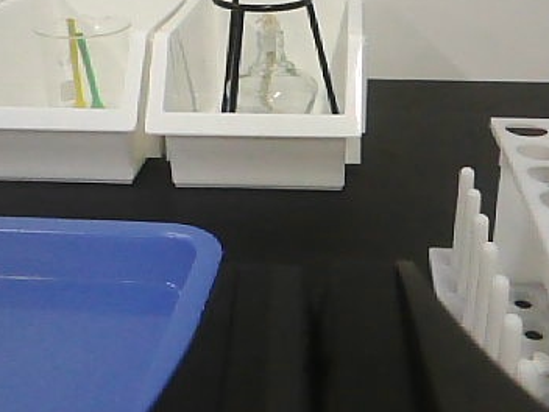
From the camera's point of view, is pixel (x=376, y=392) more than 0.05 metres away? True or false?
true
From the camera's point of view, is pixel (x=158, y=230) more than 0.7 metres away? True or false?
false
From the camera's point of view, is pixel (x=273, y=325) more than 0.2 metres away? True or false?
false
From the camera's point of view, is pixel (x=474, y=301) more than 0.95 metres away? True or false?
false
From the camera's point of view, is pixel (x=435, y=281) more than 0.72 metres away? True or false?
false
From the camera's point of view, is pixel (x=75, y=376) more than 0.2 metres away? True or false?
true
